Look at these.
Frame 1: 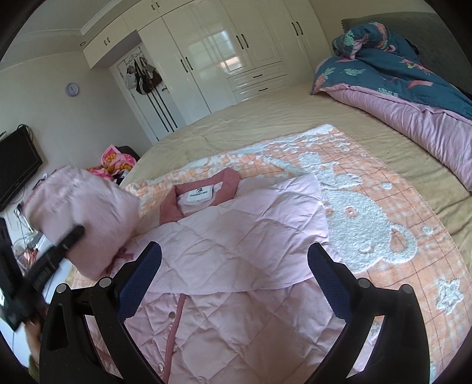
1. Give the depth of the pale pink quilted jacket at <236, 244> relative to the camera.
approx. 26.7 cm
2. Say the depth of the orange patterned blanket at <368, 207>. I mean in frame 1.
approx. 26.0 cm
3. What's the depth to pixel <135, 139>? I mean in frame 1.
approx. 268.7 cm
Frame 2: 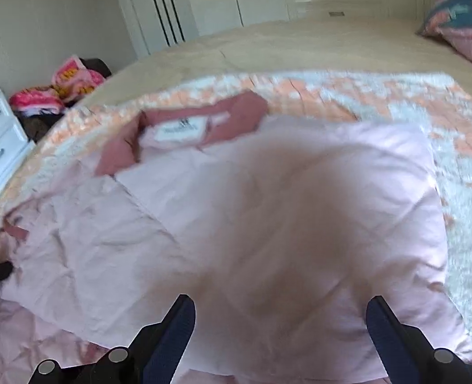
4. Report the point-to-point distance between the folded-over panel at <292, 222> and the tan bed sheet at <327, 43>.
approx. 73.8 cm
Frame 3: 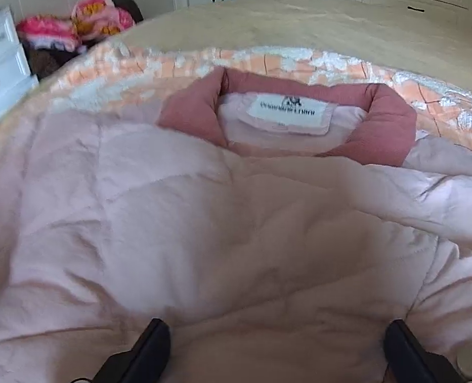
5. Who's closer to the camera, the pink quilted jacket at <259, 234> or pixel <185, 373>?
pixel <185, 373>
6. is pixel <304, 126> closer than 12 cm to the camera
nope
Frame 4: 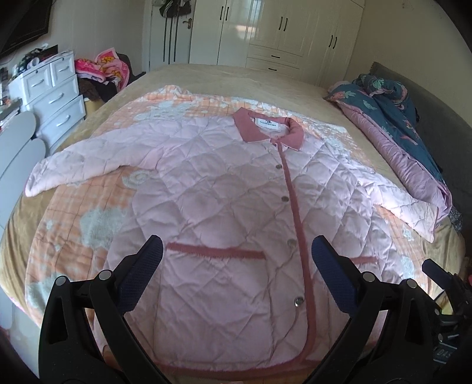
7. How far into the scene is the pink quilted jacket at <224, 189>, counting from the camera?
approx. 33.7 cm
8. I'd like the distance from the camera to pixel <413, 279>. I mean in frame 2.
approx. 11.0 cm
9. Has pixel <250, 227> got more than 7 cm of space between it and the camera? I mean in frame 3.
yep
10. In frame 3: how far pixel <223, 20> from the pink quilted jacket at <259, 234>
approx. 86.3 cm
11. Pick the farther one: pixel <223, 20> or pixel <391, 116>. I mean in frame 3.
pixel <223, 20>
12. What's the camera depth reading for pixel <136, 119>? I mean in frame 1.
approx. 278.8 cm
